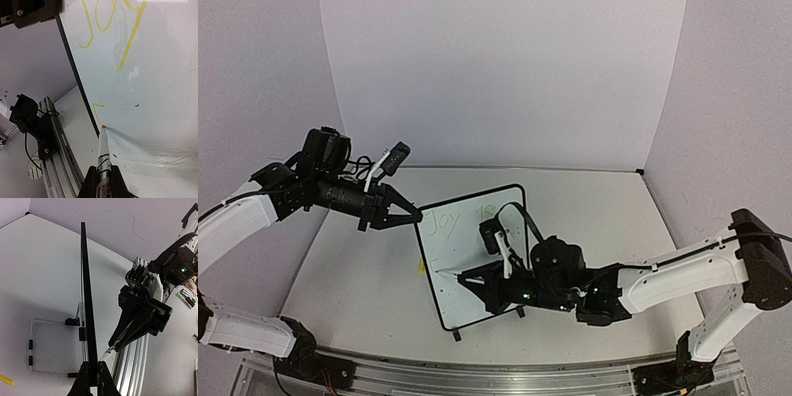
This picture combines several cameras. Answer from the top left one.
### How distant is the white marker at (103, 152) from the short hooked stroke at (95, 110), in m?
Approximately 0.044 m

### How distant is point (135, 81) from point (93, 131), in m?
Approximately 0.317 m

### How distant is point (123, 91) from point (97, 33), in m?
Approximately 0.043 m

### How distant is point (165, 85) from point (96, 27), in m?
Approximately 0.055 m

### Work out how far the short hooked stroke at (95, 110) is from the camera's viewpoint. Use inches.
Approximately 5.3 in

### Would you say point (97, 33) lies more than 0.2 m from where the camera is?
No

